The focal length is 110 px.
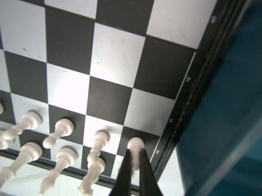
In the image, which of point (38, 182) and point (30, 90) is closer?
point (30, 90)

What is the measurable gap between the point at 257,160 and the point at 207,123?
0.11 m

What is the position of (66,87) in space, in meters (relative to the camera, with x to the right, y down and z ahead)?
(-0.054, -0.008, 0.095)

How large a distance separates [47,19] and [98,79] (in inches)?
2.02

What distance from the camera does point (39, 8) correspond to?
2.95 inches

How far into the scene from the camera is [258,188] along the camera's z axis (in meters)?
0.12

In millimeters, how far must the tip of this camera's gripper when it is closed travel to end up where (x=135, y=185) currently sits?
61

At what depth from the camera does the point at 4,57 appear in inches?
3.61

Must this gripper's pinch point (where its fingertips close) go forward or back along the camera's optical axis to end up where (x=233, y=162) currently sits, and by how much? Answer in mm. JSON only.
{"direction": "back", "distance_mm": 51}

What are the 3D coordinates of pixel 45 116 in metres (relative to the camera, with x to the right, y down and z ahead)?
(-0.081, 0.016, 0.109)

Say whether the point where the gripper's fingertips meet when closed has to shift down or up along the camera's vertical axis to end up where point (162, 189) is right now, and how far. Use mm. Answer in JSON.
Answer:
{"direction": "down", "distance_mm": 75}

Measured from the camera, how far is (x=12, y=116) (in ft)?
0.38

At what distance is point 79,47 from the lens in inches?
3.19

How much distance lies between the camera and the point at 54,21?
0.08 m

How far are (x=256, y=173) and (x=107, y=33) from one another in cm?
20.6

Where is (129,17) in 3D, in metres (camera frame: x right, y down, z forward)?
(0.000, -0.050, 0.070)

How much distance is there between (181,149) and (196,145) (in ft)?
0.07

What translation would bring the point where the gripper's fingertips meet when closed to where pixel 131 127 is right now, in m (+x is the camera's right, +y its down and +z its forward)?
(-0.002, -0.021, 0.006)

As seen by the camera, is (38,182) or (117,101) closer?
(117,101)

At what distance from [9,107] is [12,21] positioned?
7.6cm

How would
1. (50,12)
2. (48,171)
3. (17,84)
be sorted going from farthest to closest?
(48,171) → (17,84) → (50,12)

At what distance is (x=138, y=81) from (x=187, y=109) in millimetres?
45

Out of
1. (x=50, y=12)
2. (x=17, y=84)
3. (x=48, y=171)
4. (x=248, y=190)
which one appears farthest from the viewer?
(x=48, y=171)

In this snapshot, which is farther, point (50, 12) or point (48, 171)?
point (48, 171)

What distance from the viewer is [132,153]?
9.3 cm

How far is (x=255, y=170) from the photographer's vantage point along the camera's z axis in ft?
0.40

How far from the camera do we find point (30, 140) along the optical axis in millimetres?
125
